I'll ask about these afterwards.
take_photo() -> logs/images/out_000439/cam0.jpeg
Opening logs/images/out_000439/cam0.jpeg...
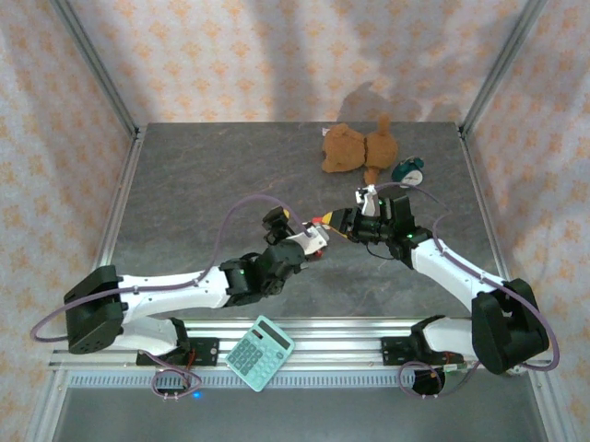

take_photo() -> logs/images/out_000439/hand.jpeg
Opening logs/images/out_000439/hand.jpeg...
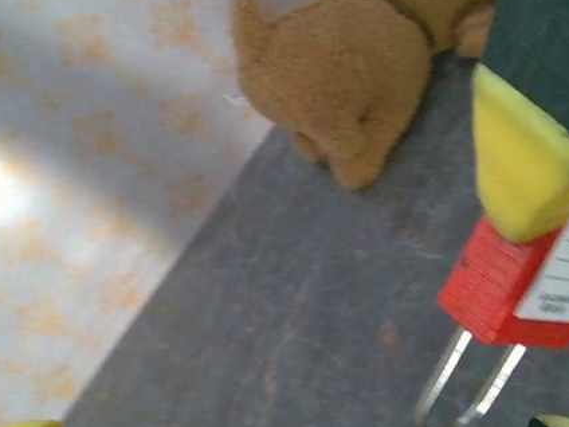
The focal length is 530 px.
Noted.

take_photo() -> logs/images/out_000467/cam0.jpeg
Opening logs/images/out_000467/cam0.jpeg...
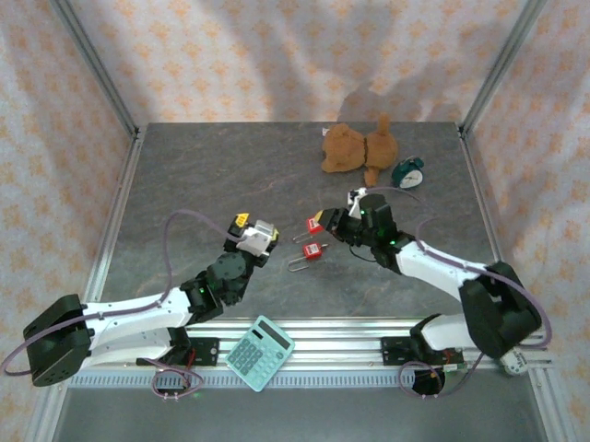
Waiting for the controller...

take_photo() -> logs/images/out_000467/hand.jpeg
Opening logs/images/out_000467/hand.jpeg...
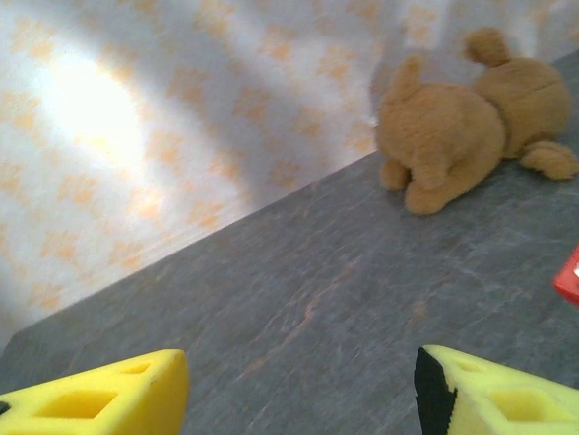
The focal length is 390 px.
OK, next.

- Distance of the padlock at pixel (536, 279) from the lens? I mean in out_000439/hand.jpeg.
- Roughly 5.0 in.
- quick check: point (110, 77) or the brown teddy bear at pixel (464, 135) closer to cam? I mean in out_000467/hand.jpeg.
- That would be the brown teddy bear at pixel (464, 135).
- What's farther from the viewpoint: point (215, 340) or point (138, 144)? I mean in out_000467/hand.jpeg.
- Point (138, 144) is farther.
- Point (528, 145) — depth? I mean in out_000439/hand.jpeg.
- Approximately 4.3 in.
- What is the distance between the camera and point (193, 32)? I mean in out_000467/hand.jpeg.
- Roughly 20.7 in from the viewpoint.
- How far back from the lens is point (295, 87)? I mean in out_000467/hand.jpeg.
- Depth: 23.2 in.
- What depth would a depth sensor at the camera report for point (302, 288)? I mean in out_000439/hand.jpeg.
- Depth: 17.4 in.
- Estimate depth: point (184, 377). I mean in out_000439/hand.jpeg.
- The camera is 19.6 in from point (184, 377).
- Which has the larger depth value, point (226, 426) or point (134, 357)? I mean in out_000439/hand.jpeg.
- Point (134, 357) is deeper.
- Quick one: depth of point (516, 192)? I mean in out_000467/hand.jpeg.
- It's roughly 17.0 in from the lens.
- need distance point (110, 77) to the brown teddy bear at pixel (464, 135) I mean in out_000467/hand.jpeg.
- Approximately 17.8 in.
